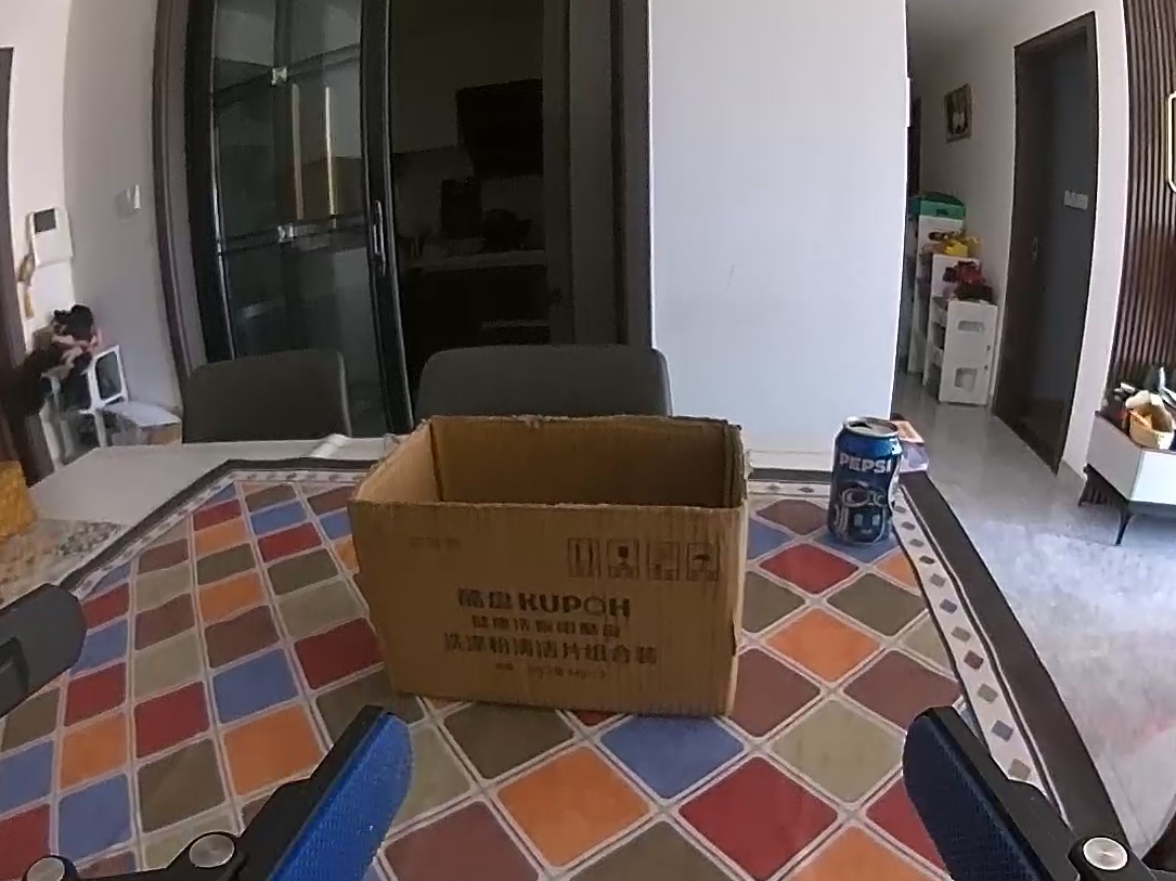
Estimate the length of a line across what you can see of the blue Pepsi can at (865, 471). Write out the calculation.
Real size ≈ 11.6 cm
Endpoints: (857, 543), (872, 418)
Size in the image = √((872 − 857)² + (543 − 418)²) = 126 px
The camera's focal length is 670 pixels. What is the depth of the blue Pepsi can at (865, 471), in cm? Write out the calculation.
Distance from the camera = focal length × real size ÷ size in the image = 670 × 11.6 ÷ 126 = 61.7 cm
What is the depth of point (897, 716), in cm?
40.6
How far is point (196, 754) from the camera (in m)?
0.357
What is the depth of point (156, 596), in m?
0.528
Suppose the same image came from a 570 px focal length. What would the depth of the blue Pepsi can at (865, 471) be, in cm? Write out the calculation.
Distance from the camera = focal length × real size ÷ size in the image = 570 × 11.6 ÷ 126 = 52.5 cm
